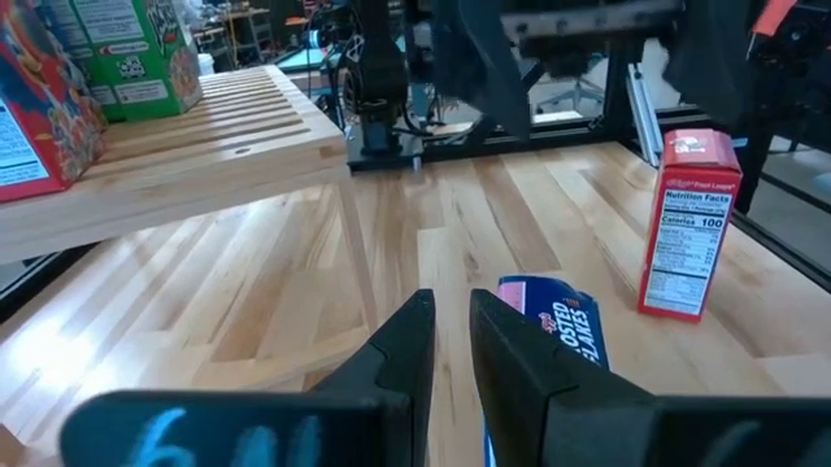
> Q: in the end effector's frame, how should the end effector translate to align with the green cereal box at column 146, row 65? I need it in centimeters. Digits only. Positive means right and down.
-21.7, -7.0
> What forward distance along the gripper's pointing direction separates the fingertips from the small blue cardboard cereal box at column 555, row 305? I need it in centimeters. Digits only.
4.3
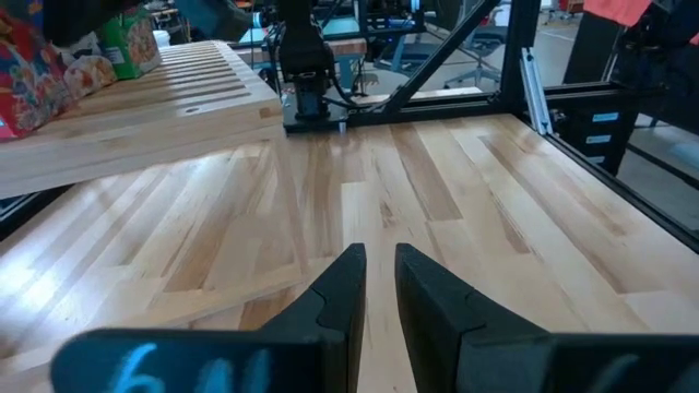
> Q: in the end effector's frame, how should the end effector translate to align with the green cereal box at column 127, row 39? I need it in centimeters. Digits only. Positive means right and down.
-21.4, -8.3
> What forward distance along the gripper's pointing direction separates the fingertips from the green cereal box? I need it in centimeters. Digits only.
24.9
